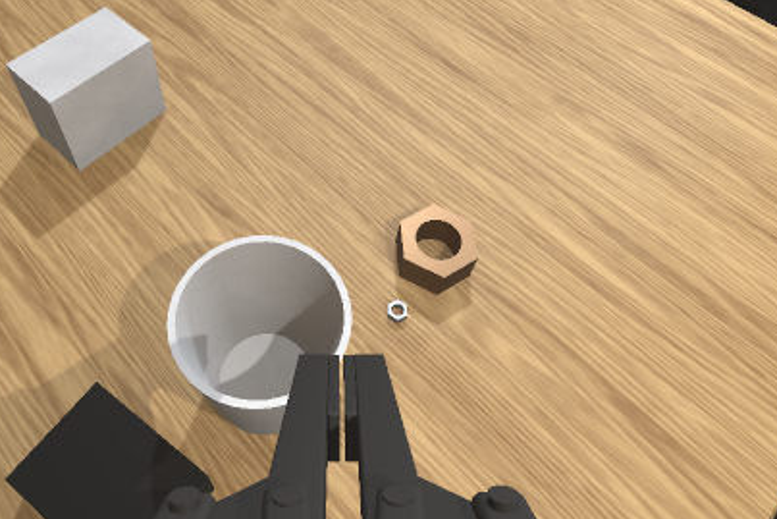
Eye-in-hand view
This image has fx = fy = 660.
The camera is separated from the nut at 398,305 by 341 millimetres.
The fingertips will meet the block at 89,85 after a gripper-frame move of 134 millimetres left, 74 millimetres up and 201 millimetres forward.
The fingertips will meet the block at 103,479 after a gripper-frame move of 95 millimetres left, 86 millimetres down and 98 millimetres forward.
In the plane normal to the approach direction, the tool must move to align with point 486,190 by 88 millimetres right and 14 millimetres up.
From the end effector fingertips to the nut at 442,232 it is 212 millimetres.
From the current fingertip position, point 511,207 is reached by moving 101 millimetres right, 5 millimetres up and 230 millimetres forward.
